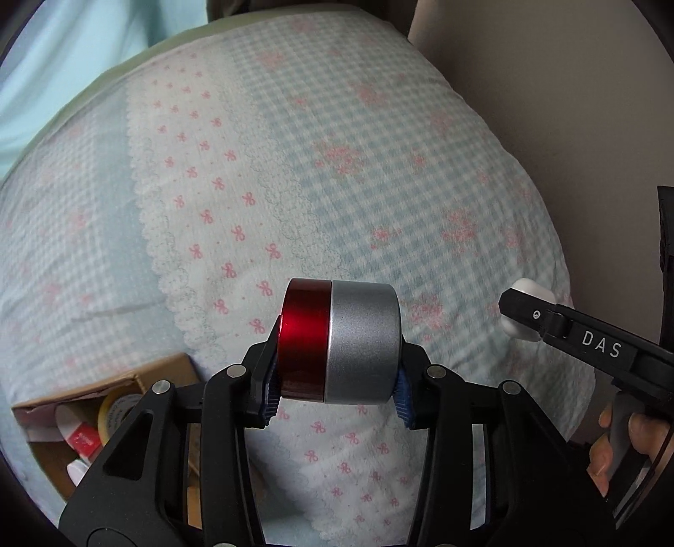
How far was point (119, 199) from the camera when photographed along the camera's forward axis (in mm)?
223

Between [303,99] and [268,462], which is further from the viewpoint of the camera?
[303,99]

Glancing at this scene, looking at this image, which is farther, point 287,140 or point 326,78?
point 326,78

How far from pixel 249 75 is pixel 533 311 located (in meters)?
0.40

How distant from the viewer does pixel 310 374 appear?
0.08 m

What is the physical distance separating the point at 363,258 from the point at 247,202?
0.428 ft

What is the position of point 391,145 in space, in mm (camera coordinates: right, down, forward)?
(64, -133, 284)

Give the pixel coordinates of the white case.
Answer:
(531, 290)

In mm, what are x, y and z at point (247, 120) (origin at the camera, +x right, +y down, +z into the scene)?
(-107, -164, 265)

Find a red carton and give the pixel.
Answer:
(84, 439)

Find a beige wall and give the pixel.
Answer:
(568,105)

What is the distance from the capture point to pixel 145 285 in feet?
0.70

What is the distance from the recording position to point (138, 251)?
219 mm

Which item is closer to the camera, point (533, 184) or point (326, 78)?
point (326, 78)

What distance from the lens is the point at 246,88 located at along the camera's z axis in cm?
27.3

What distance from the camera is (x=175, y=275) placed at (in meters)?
0.22

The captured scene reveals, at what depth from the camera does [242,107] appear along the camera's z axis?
0.27 meters

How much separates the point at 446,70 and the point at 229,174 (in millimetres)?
585

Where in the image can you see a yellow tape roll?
[116, 408]

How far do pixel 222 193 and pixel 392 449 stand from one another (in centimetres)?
32.7

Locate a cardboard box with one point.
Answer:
(126,378)

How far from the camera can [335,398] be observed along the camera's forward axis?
8.6 cm
